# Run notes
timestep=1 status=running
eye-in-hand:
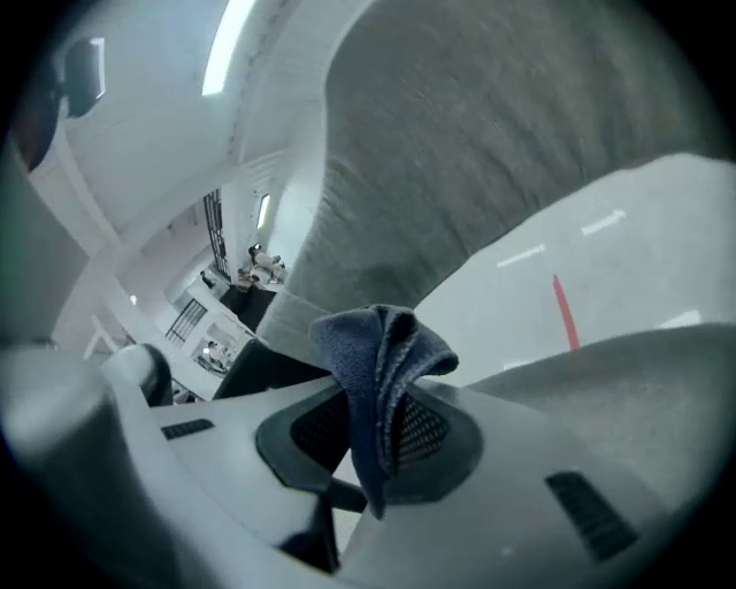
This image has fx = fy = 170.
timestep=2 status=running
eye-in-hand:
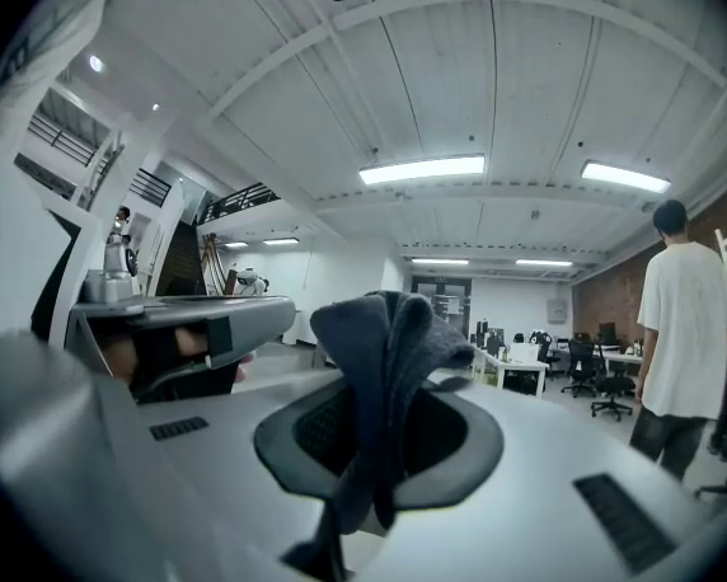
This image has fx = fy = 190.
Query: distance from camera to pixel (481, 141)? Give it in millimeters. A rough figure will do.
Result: 1332 millimetres from the camera.
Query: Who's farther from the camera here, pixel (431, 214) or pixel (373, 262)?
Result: Pixel (373, 262) is deeper.
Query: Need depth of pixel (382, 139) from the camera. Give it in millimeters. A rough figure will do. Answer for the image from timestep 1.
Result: 104 millimetres.
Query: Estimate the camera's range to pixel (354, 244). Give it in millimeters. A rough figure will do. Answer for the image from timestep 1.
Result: About 138 millimetres from the camera.
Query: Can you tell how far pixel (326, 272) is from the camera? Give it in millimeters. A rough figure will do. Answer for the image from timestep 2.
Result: Looks like 4300 millimetres.
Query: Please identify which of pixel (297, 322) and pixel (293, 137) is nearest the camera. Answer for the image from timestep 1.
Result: Going with pixel (297, 322).
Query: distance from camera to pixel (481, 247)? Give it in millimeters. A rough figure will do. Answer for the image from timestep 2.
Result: The camera is 3610 millimetres from pixel (481, 247).
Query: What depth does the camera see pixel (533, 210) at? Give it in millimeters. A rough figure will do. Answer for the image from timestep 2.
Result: Around 2020 millimetres.
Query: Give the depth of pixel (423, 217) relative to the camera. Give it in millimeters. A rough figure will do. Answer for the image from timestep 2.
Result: It's roughly 3013 millimetres from the lens.
